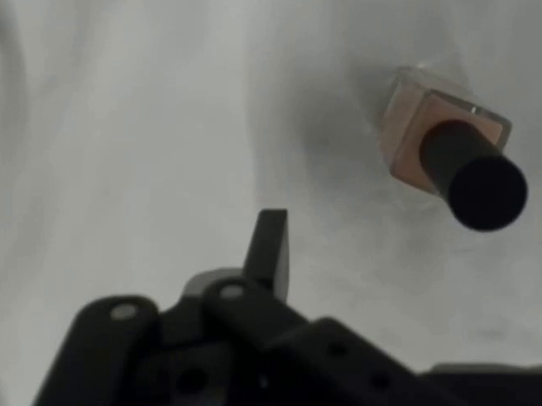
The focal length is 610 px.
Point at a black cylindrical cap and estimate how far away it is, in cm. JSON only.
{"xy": [477, 179], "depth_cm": 12.8}
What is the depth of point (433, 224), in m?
0.219
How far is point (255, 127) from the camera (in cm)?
20.6
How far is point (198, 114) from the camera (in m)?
0.204
